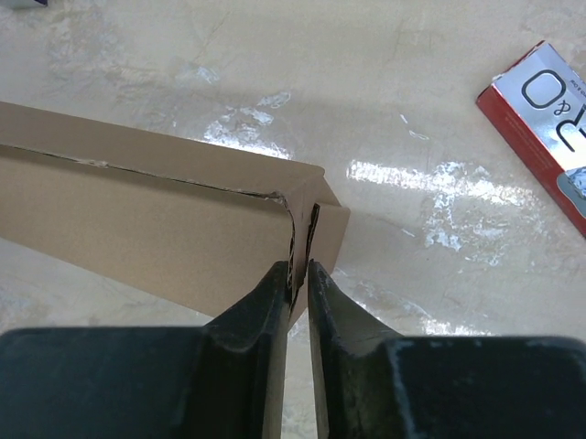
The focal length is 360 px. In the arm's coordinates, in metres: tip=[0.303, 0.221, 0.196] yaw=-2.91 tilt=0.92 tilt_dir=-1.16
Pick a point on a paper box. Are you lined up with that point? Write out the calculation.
Paper box: pixel (534, 102)
Where the gripper would land if it went straight down: (343, 250)
Error right in the image ~ 0.140 m
Error up in the image ~ 0.108 m
Image right, in the arm's axes = (cos(yaw), sin(yaw)) = (cos(-2.91), sin(-2.91)) = (-0.973, -0.230)
Image up, in the arm's axes = (-sin(yaw), cos(yaw)) = (0.230, -0.973)
Move = error right * image right + error up * image up = 0.140 * (-0.973, -0.230) + 0.108 * (0.230, -0.973) = (-0.111, -0.137) m
Goal = tip + move = (0.303, 0.221) + (-0.111, -0.137) = (0.192, 0.084) m
Distance to move = sqrt((-0.111)**2 + (-0.137)**2) = 0.176 m
Lined up (within 0.02 m)? 0.176 >= 0.02, so no
